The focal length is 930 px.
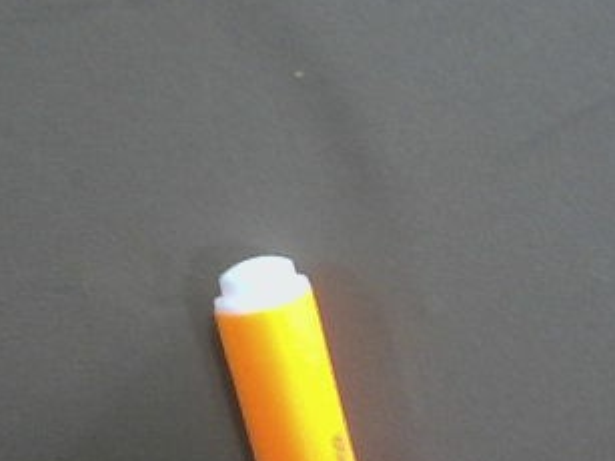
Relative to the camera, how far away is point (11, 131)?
149mm

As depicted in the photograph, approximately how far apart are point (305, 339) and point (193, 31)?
0.053 metres

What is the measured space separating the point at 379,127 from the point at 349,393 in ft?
0.147

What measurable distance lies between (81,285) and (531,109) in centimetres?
8.0

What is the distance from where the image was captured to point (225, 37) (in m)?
0.150

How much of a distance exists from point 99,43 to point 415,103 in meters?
0.053

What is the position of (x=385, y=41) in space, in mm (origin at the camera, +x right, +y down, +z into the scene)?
(13, -31, 152)

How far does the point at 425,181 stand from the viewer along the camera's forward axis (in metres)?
0.156

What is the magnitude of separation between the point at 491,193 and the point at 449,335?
25mm

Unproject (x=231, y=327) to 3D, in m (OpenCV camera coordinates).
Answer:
(-0.012, 0.015, 0.145)

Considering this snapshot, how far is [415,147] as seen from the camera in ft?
0.508

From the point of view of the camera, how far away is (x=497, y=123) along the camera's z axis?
155mm

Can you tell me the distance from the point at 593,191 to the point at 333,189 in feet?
0.141

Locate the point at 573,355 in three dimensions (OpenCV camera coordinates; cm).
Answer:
(4.5, 2.1, 16.1)

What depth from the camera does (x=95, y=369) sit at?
0.508 feet

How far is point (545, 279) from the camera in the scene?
0.159 m

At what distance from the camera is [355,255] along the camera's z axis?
15.6 cm

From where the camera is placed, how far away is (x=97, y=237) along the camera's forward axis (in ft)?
0.500
